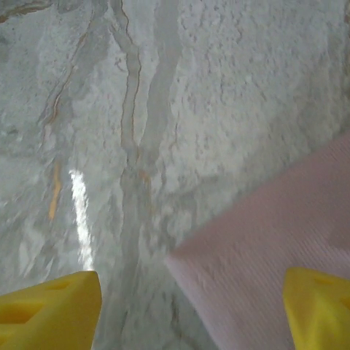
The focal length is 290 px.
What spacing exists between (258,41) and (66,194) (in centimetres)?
12.2

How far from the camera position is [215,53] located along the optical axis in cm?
14.5

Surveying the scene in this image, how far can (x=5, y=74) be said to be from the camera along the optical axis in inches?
6.05

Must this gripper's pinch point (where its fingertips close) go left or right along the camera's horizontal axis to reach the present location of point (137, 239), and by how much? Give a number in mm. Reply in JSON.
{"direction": "left", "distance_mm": 22}

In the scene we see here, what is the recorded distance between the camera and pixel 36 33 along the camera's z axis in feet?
0.52

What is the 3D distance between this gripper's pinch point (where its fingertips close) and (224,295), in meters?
0.03

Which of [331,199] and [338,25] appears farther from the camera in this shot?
[338,25]

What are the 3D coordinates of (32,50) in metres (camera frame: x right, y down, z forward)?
(-0.077, -0.067, 0.156)

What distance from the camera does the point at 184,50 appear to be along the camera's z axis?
5.80 inches

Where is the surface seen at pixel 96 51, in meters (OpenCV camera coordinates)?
(-0.041, -0.065, 0.152)

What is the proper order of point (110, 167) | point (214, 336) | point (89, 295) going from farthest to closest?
point (110, 167), point (214, 336), point (89, 295)

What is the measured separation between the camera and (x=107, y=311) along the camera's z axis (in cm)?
11.9

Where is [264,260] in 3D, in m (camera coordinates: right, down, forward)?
(0.038, 0.036, 0.118)

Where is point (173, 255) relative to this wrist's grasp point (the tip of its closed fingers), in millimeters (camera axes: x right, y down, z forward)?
(-6, -1, 29)

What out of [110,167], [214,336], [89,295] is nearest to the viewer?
[89,295]

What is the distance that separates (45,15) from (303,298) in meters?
0.18

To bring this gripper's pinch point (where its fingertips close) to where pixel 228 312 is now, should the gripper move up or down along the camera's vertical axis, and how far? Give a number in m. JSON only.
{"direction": "down", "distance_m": 0.020}

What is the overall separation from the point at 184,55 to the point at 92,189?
8.2 centimetres

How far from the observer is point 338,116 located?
0.13 m

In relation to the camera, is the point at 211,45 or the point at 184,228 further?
the point at 211,45

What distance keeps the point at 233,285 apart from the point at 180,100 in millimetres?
88

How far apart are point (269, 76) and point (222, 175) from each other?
57 millimetres

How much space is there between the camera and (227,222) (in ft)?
0.41

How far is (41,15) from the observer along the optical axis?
162 millimetres

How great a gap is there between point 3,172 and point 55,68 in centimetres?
5.9

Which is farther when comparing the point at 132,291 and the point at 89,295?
the point at 132,291

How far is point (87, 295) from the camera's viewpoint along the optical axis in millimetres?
85
